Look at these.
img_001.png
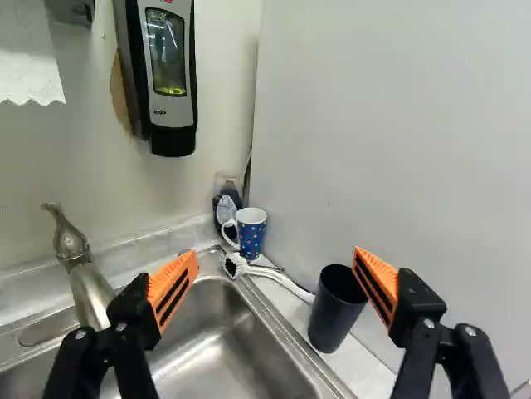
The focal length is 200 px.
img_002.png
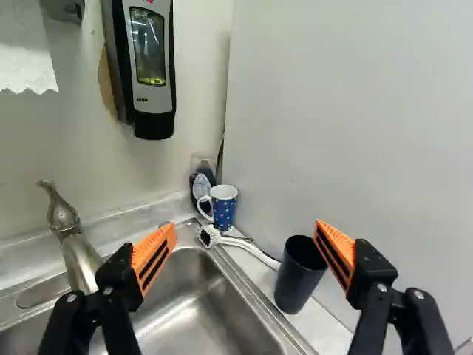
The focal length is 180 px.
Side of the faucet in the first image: left.
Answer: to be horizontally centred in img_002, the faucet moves right.
